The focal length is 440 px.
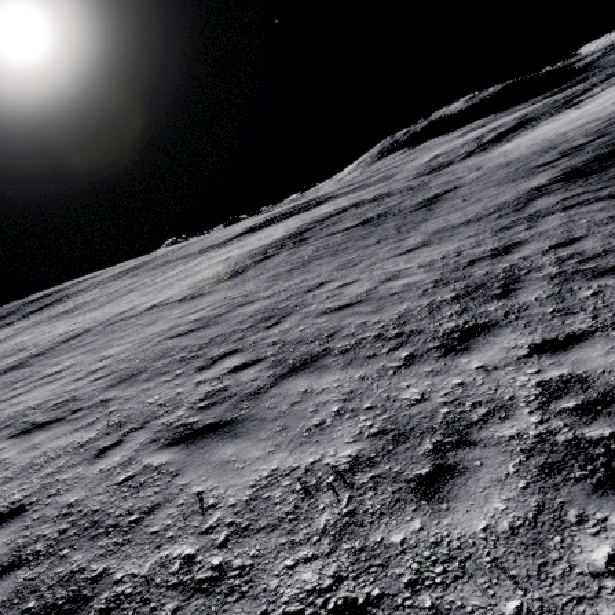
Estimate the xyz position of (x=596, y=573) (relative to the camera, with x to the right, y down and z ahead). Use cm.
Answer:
(143, 134, 225)

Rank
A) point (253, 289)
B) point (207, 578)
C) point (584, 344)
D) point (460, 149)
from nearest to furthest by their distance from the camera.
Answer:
point (207, 578) → point (584, 344) → point (253, 289) → point (460, 149)

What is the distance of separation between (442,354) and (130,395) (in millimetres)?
5121

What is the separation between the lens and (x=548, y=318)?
17.6 ft

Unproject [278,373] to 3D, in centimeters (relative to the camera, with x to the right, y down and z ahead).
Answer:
(-43, 94, 609)

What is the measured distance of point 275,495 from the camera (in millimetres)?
3485

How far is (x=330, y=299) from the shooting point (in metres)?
9.27

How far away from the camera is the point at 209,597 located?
2.67 m

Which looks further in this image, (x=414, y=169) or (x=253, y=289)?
(x=414, y=169)

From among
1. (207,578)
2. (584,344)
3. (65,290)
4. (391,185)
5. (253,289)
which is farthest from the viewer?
(65,290)

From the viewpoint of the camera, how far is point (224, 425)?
4985 mm

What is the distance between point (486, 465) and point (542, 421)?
2.20 ft

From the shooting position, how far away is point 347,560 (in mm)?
2688

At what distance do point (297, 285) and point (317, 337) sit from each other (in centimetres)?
493

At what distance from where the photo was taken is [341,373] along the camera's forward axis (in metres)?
5.49

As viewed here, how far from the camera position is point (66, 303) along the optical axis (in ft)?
148

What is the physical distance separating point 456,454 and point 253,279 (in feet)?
40.3

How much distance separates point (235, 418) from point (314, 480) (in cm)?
178

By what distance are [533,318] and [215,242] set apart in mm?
43308

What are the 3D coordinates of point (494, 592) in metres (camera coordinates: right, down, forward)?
(0.96, 1.48, 2.27)

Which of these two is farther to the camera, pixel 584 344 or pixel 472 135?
pixel 472 135

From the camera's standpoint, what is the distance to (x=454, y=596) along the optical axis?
7.54 feet

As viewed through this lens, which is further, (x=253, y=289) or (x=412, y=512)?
(x=253, y=289)
